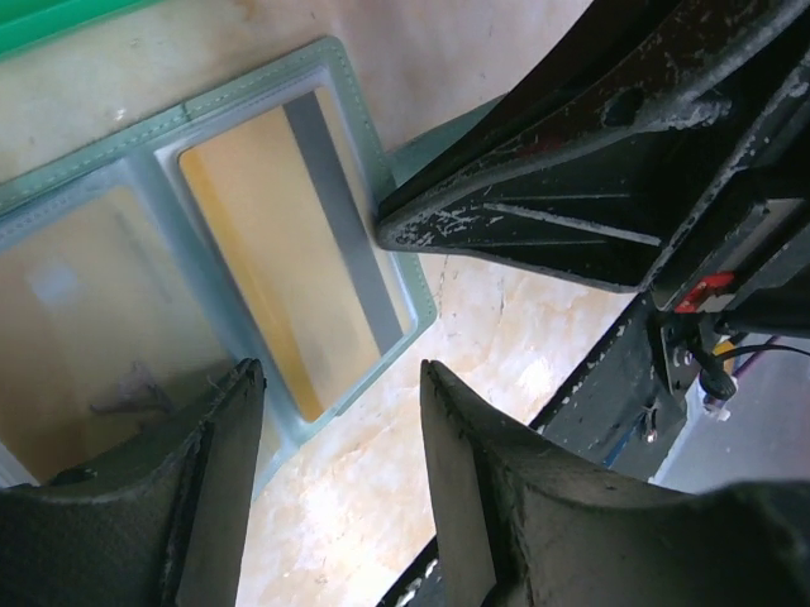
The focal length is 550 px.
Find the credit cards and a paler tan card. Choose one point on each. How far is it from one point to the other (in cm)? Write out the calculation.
Credit cards: pixel (287, 253), depth ~ 15.8 cm
Paler tan card: pixel (47, 329), depth ~ 12.4 cm
Offset across the image ~ 5.5 cm
Depth offset = 15.8 - 12.4 = 3.4 cm
Straight-line distance = sqrt(offset across the image**2 + depth offset**2) = sqrt(5.5**2 + 3.4**2) = 6.5 cm
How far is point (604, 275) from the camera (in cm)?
16.1
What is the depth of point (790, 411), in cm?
56.9
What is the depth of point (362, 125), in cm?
17.6
